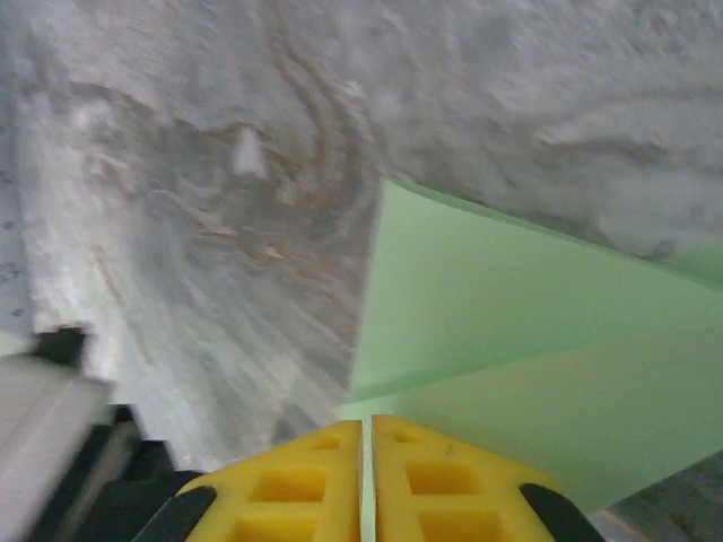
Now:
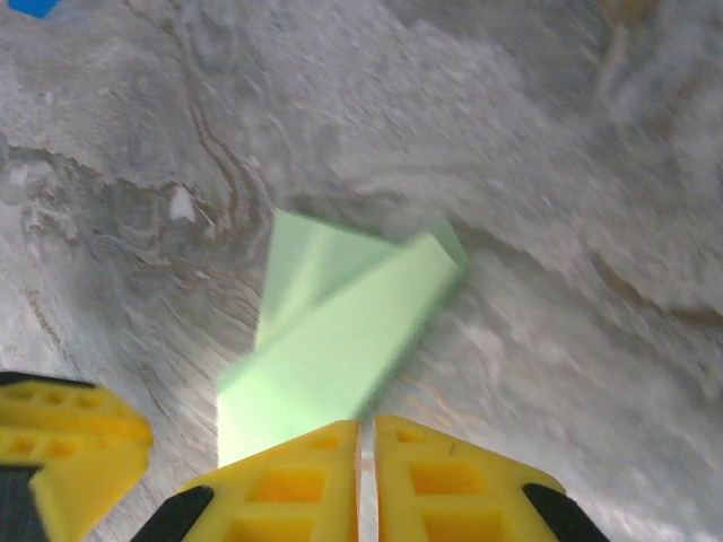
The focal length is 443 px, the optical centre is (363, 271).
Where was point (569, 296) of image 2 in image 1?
out of view
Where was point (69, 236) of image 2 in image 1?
[128, 189]
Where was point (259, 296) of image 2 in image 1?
[355, 296]
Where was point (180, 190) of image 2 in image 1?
[246, 133]
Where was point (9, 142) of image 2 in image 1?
[69, 77]
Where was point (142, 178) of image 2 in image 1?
[202, 118]
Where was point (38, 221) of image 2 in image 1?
[99, 170]
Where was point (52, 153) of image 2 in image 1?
[108, 87]
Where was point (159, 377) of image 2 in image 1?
[223, 372]
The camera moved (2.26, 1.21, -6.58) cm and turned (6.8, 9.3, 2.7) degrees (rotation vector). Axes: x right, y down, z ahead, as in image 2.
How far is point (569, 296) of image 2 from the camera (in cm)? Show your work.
Same point in image 1: out of view, so can't triangulate
Estimated depth ~ 12.0 cm
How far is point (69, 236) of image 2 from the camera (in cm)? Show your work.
Same point in image 1: (128, 189)
Lens distortion: small
Corrected for the turn = (128, 189) rotated by (-6.8, -9.3, -2.7) degrees = (28, 251)
Parallax in x = 28 - 69 = -41 px
Pixels from centre = 28 - 363 = -335 px
Depth = (focal length * move right - pixels from centre * move ahead) / parallax = (443 * 2.26 - (-335) * (-6.58)) / (-41) = (1001.18 - 2204.3) / (-41) = -1203.12 / (-41) = 29.3 cm
